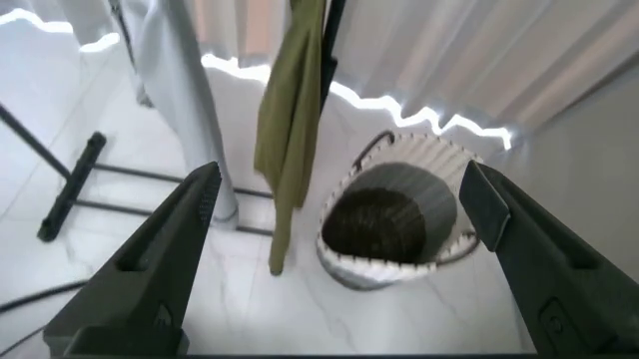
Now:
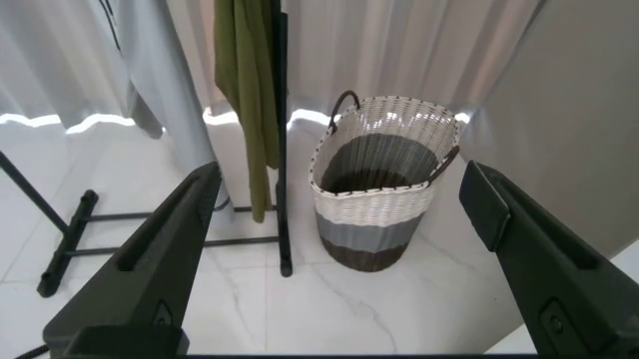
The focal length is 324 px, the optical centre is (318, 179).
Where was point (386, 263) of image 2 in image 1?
[373, 287]
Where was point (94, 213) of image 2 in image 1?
[99, 161]
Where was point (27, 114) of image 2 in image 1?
[40, 15]
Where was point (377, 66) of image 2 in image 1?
[431, 64]
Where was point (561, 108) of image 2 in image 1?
[612, 186]
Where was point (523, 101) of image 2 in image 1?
[574, 157]
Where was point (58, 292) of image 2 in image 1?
[57, 240]
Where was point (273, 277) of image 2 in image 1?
[262, 273]
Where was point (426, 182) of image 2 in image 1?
[434, 266]
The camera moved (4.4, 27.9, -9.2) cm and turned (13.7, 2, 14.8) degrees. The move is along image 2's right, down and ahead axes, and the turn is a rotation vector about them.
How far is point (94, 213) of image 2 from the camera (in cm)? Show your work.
In image 1: (99, 161)
Lens distortion: small
With the camera's turn undone = (99, 161) rotated by (-13.7, -2, -14.8) degrees = (87, 301)
Disparity in y = 301 - 213 = 88 px
Pixels from centre = 301 - 179 = 122 px
Depth = (focal length * move down - pixels from centre * move ahead) / disparity = (324 * 27.9 - 122 * (-9.2)) / 88 = (9039.6 - (-1122.4)) / 88 = 10162 / 88 = 115.5 cm
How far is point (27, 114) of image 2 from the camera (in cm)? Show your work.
In image 1: (40, 15)
Lens distortion: too large to triangulate
Depth ~ 147.7 cm
